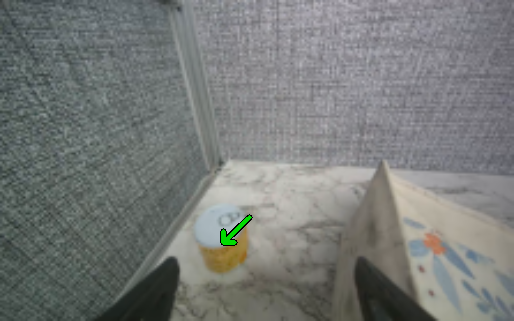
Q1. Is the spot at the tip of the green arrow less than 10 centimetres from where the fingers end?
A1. No.

